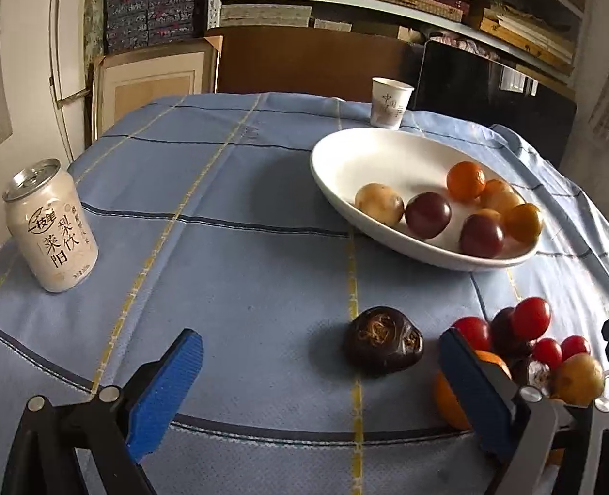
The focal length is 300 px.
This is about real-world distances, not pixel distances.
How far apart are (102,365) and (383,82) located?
0.556m

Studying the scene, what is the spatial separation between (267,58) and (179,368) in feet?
4.327

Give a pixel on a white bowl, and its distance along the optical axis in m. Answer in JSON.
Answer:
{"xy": [343, 158], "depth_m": 0.329}

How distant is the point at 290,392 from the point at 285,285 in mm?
80

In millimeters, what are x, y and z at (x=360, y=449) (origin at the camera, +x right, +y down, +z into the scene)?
(29, 107, 130)

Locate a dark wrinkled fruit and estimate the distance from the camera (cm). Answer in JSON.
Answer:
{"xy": [382, 340], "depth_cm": 16.1}

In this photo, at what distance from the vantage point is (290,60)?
1100mm

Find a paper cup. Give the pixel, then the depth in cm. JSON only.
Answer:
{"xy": [389, 103], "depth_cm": 44.6}

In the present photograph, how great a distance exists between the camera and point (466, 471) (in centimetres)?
11.5

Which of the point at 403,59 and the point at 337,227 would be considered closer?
the point at 337,227

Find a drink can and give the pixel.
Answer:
(52, 232)

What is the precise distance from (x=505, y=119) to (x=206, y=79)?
138.4 cm

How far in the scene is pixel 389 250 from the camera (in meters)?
0.246

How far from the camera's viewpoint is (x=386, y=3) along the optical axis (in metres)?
0.931

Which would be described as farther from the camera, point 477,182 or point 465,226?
point 477,182

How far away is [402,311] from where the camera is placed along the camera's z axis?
202mm

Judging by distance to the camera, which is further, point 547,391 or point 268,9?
point 268,9

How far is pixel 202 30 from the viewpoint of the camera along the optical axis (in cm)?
105.1

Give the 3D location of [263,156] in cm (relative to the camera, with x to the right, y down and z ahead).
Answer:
(-5.1, -11.3, 35.6)

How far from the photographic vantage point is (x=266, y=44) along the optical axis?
1056 mm

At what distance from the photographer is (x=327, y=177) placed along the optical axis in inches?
11.04
